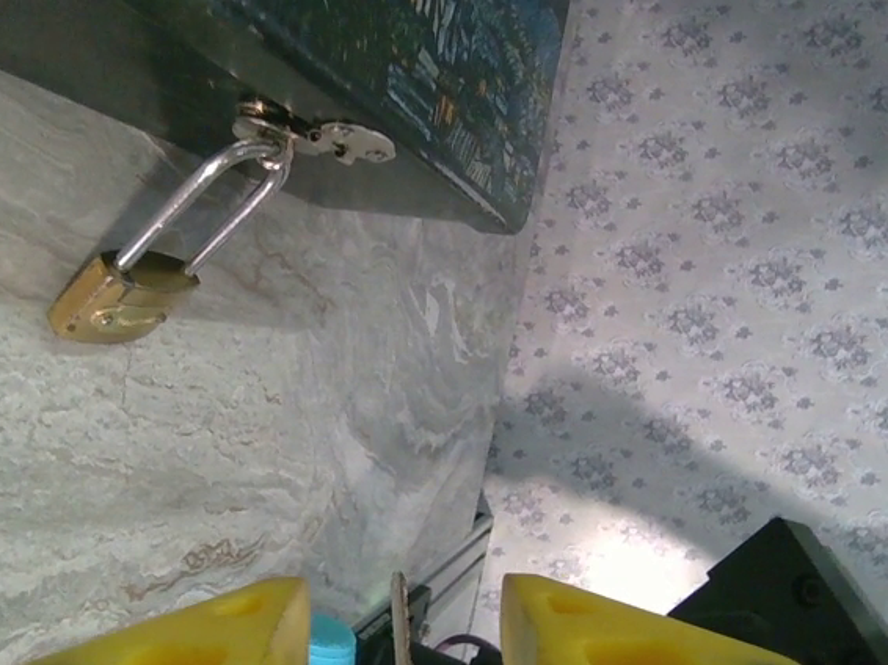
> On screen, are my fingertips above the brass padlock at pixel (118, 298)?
No.
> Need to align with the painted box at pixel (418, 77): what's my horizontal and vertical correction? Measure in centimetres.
0.3 centimetres to the right, then 7.3 centimetres up.
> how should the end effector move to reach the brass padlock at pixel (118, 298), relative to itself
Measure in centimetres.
7.0 centimetres to the left, then 2.4 centimetres up, then 7.5 centimetres forward.
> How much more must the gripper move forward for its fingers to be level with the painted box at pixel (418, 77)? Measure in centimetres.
Approximately 7.6 centimetres.
